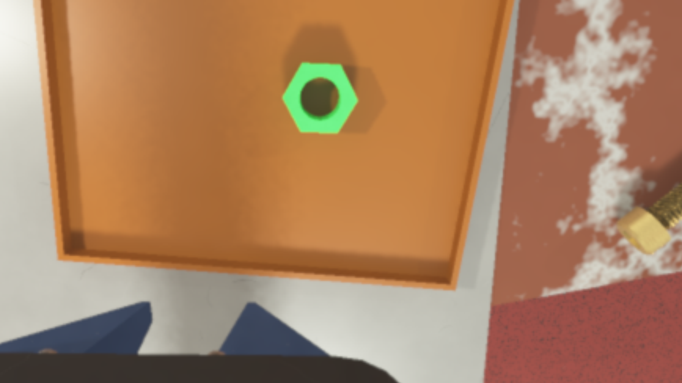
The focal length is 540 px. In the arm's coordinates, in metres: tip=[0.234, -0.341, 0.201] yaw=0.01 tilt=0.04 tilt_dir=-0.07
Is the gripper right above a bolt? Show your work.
Bolt: at (673, 206)
Where the gripper would land: (258, 171)
Error right in the picture ≈ 0.272 m
Error up in the picture ≈ -0.021 m
Picture right, in the arm's axes = (cos(yaw), sin(yaw)) = (cos(0.01), sin(0.01)) = (1.000, 0.010)
Picture up, in the arm's axes = (-sin(yaw), cos(yaw)) = (-0.010, 1.000)
Move = error right · picture right + error up · picture up = 0.272 · (1.000, 0.010) + (-0.021) · (-0.010, 1.000) = (0.272, -0.018) m
New position = tip + move = (0.234, -0.341) + (0.272, -0.018) = (0.506, -0.359) m
Length of the move = √(0.272² + (-0.018)²) = 0.273 m
Lined up (within 0.02 m)? 0.273 ≥ 0.02, so no
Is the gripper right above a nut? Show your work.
Nut: at (344, 98)
Where the gripper would land: (258, 171)
Error right in the picture ≈ 0.054 m
Error up in the picture ≈ 0.047 m
Picture right, in the arm's axes = (cos(yaw), sin(yaw)) = (cos(0.01), sin(0.01)) = (1.000, 0.010)
Picture up, in the arm's axes = (-sin(yaw), cos(yaw)) = (-0.010, 1.000)
Move = error right · picture right + error up · picture up = 0.054 · (1.000, 0.010) + 0.047 · (-0.010, 1.000) = (0.054, 0.048) m
New position = tip + move = (0.234, -0.341) + (0.054, 0.048) = (0.288, -0.293) m
Length of the move = √(0.054² + 0.048²) = 0.072 m
Lined up (within 0.02 m)? 0.072 ≥ 0.02, so no
